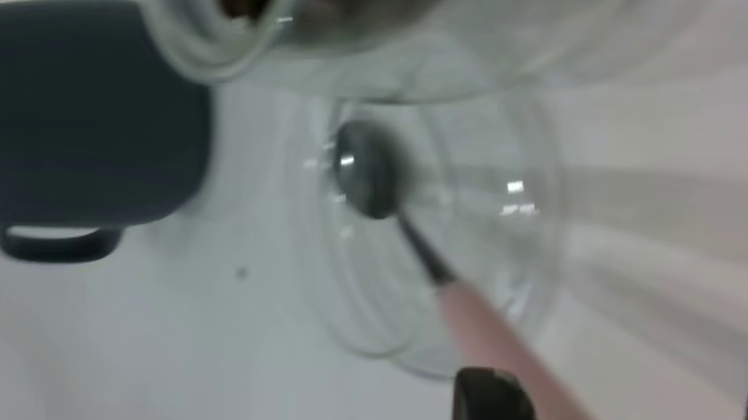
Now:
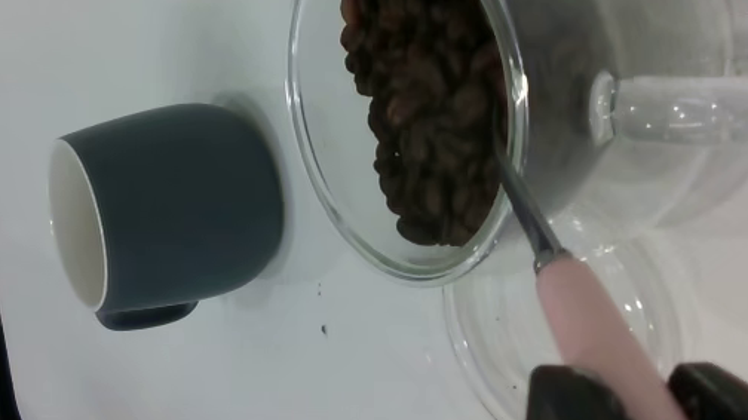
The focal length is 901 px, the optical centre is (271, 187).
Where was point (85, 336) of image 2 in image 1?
[35, 303]
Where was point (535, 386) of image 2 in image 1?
on the gripper
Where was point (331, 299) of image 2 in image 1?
[251, 236]
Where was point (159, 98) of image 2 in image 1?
hidden
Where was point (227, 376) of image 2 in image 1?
[152, 338]
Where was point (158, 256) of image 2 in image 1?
[48, 160]
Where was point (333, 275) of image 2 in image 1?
[254, 206]
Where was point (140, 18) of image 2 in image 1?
out of view
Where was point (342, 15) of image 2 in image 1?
out of view
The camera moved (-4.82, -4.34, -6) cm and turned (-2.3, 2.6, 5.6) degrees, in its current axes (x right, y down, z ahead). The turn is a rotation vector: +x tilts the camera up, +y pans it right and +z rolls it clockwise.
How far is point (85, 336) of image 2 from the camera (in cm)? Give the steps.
Match in image 1: (35, 303)
Lens distortion: small
With the camera's turn undone = (35, 303) rotated by (2.3, -2.6, -5.6) degrees = (3, 292)
Shift in x = 3 − 85 = -82 px
Pixels from centre = 3 − 271 = -268 px
Depth = (focal length × move right − pixels from centre × move ahead) ÷ shift = (901 × (-4.82) − (-268) × (-6)) ÷ (-82) = (-4342.82 − 1608) ÷ (-82) = -5950.82 ÷ (-82) = 72.6 cm
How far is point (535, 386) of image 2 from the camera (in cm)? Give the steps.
Match in image 1: it moves with the camera, so can't triangulate
Depth by eye ≈ 12.2 cm
